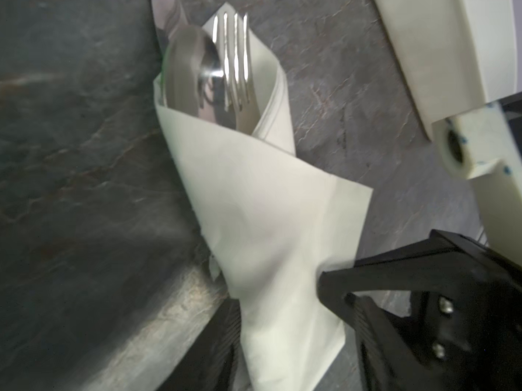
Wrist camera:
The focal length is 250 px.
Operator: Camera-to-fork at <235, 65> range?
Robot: 127 mm
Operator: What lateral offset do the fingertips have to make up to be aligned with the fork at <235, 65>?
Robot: 27 mm left
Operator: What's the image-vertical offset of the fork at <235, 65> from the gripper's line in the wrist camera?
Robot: 76 mm up
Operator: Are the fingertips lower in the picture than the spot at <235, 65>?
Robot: yes
